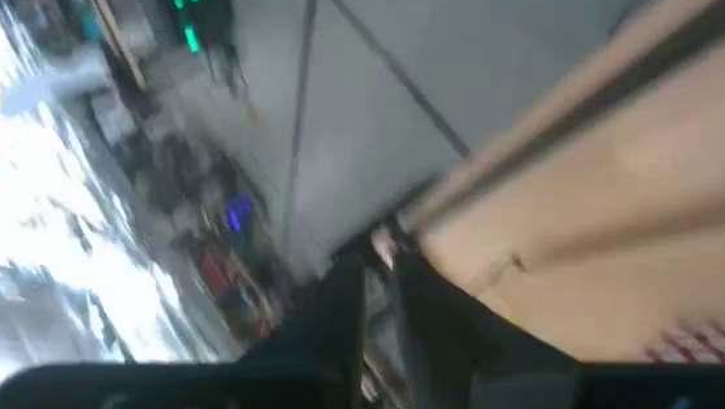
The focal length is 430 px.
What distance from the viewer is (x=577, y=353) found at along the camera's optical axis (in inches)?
18.77

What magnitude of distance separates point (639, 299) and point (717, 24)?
0.217 metres

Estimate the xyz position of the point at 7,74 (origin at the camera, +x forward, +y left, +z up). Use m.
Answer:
(2.841, 2.511, 0.920)

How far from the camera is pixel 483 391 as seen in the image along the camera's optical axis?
5.6 centimetres

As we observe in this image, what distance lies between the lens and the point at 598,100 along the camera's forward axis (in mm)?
316

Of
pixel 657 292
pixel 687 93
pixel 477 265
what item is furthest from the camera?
pixel 477 265

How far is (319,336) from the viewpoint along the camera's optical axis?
61 millimetres

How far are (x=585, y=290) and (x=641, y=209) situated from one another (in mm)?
117

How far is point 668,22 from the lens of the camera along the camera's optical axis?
0.836ft

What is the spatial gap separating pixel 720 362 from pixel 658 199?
0.443 feet

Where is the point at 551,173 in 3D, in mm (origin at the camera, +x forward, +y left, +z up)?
(388, -170, 28)

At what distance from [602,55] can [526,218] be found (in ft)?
0.601

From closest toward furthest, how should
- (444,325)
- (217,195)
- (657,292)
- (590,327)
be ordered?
(444,325) → (657,292) → (590,327) → (217,195)

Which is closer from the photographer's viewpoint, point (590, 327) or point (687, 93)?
point (687, 93)

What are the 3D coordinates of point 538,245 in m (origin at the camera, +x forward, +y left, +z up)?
(0.439, -0.179, -0.042)

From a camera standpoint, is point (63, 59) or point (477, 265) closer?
point (477, 265)

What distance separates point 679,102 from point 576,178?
4.00 inches

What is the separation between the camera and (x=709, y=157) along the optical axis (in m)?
0.270

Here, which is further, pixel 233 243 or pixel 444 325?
pixel 233 243

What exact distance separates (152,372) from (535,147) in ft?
1.304

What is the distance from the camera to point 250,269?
442.3 cm

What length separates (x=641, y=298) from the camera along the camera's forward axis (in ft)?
1.164

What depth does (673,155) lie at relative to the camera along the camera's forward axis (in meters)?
0.286
